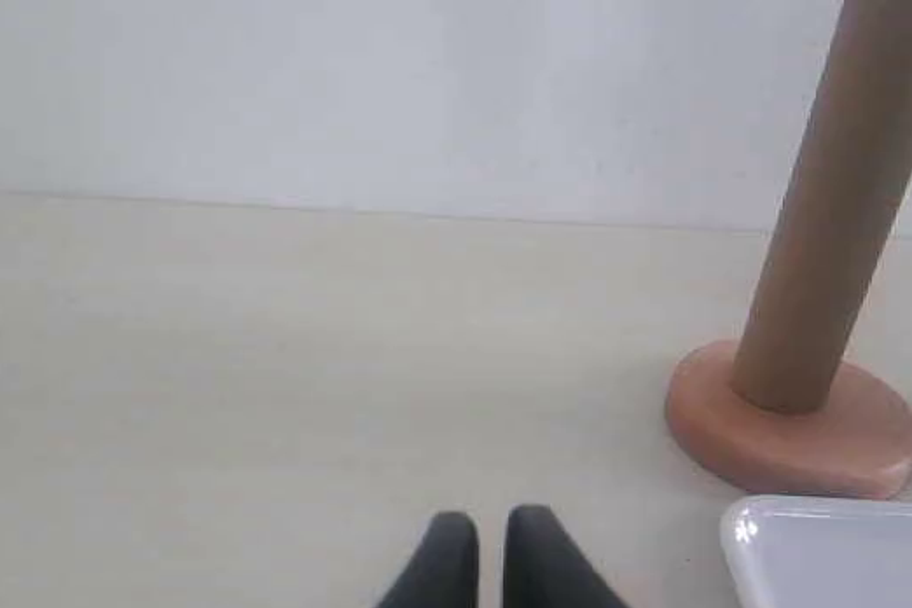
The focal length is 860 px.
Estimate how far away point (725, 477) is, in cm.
42.5
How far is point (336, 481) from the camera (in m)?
0.406
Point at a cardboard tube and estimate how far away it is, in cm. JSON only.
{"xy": [891, 51], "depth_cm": 35.3}
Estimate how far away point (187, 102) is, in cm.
62.1
